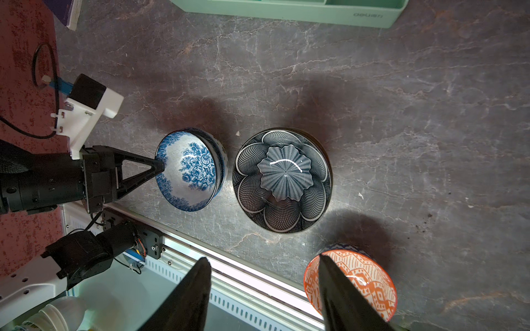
Relative to my fingers, the blue-white floral bowl at x=192, y=154 is on my left.
For the fingertips to be even with the dark scalloped flower bowl at x=282, y=178, the arm must advance 15.5 centimeters.
In this image, the depth of the blue-white floral bowl at x=192, y=154 is roughly 31.0 centimeters.
